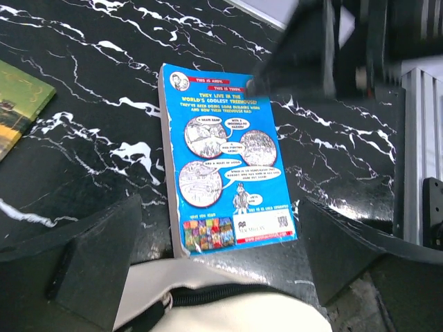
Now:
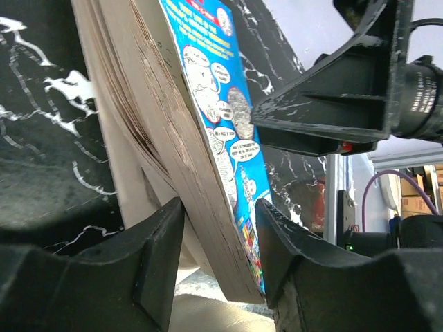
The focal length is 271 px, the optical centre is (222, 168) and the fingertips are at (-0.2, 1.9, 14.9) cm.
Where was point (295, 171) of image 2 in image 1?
[336, 168]
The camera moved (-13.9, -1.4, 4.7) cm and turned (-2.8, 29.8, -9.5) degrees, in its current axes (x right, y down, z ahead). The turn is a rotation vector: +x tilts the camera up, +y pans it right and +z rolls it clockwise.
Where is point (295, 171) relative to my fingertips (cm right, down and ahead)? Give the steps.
Match in image 1: (336, 168)
Lens distortion: small
Without the rotation = (336, 168) rotated by (2.8, -29.8, 9.5) degrees = (189, 161)
Shift in x = 189 - 295 = -106 px
Pixels from centre = 189 - 222 = -33 px
Depth = (focal length * move right - pixels from centre * move ahead) / shift = (271 * (-13.9) - (-33) * 4.7) / (-106) = (-3766.9 - (-155.1)) / (-106) = -3611.8 / (-106) = 34.1 cm
Right of the camera = (x - centre x) * depth / focal length = (295 - 222) * 34.1 / 271 = 9.2 cm
Down from the camera = (y - centre y) * depth / focal length = (171 - 168) * 34.1 / 271 = 0.4 cm
From the fingertips = (right, down, depth) - fingertips = (9.2, 0.4, 34.1) - (-0.2, 1.9, 14.9) = (9.4, -1.5, 19.2) cm
Would the fingertips close on that exact spot? no
